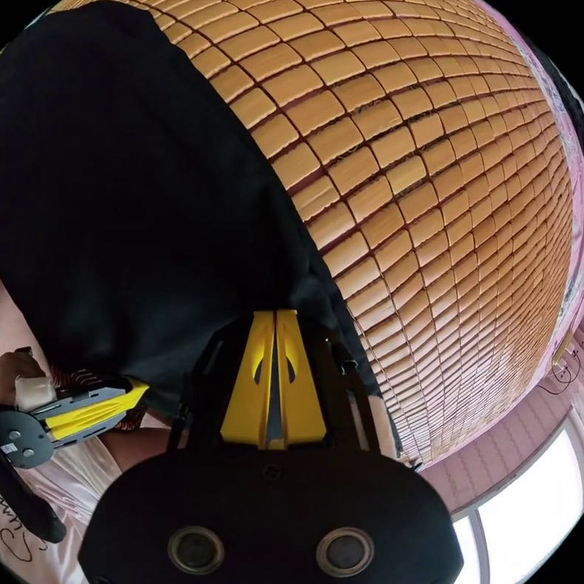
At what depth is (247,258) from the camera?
167 millimetres

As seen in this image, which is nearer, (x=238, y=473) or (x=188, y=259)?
(x=238, y=473)

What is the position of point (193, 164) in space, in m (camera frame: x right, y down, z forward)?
(-0.070, -0.095, 0.126)

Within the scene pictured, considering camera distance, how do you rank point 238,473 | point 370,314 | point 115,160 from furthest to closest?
point 370,314
point 115,160
point 238,473

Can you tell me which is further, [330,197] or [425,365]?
[425,365]

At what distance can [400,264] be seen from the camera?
0.206 metres

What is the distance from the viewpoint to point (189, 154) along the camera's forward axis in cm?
12.2

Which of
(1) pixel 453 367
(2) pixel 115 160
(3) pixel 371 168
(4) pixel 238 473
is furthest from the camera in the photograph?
(1) pixel 453 367

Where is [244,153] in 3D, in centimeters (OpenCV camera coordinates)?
(-3.3, -10.2, 13.1)

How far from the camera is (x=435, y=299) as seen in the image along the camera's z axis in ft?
0.775

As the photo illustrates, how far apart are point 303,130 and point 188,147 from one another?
88mm

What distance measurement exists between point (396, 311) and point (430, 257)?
0.245 ft

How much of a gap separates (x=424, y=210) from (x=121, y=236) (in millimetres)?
282

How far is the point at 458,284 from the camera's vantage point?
9.22 inches

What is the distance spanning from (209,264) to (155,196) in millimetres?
71

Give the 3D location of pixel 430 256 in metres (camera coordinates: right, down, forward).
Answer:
(0.157, -0.042, 0.208)

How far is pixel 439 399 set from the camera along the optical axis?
0.361 m

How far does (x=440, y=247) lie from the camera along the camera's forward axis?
0.205 metres

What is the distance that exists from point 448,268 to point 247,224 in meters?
0.238

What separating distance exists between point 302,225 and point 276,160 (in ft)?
0.183

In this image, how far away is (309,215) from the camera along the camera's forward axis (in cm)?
16.8

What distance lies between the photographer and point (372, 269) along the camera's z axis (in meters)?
0.202
